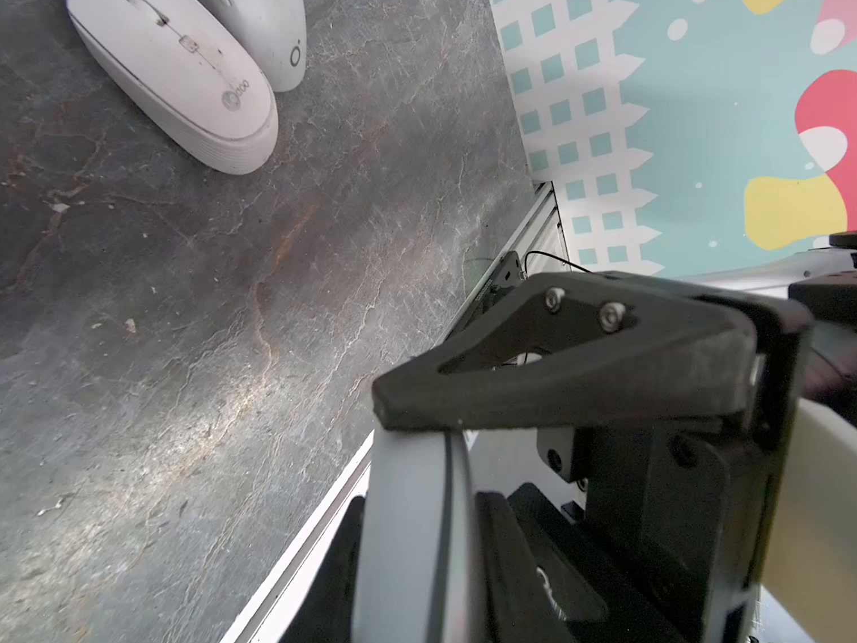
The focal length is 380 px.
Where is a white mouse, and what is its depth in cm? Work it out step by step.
Position in the image: (175, 61)
Endpoints: (135, 102), (219, 22)
Size in the image = √((219 − 135)² + (102 − 22)²) = 116 px
True size ≈ 5.7 cm
Depth = focal length × true size / size in the image = 380 × 5.7 / 116 = 18.7 cm
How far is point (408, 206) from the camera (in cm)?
35.1
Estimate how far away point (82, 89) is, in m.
0.172
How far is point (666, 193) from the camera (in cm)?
56.6
